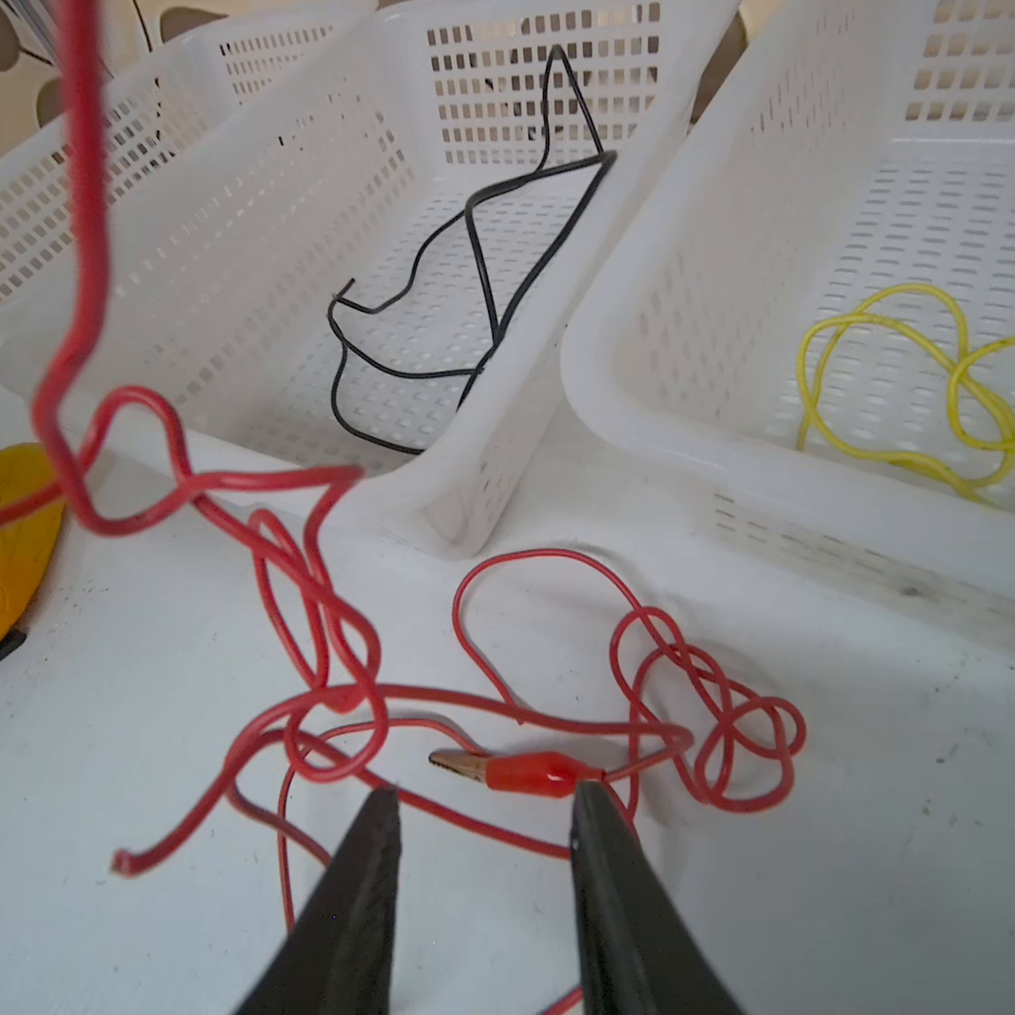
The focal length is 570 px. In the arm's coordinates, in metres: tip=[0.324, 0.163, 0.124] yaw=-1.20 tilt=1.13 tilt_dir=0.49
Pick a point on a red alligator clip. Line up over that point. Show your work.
Red alligator clip: at (535, 770)
Where the gripper would land: (564, 885)
Error right in the picture ≈ -0.006 m
Error up in the picture ≈ 0.032 m
Picture right, in the arm's axes = (cos(yaw), sin(yaw)) = (cos(-1.20), sin(-1.20)) = (0.362, -0.932)
Picture up, in the arm's axes = (-sin(yaw), cos(yaw)) = (0.932, 0.362)
Move = error right * picture right + error up * picture up = -0.006 * (0.362, -0.932) + 0.032 * (0.932, 0.362) = (0.028, 0.017) m
New position = tip + move = (0.324, 0.163) + (0.028, 0.017) = (0.352, 0.180) m
Length of the move = sqrt(0.028^2 + 0.017^2) = 0.033 m
Lined up to begin with (within 0.02 m)? 0.033 >= 0.02, so no
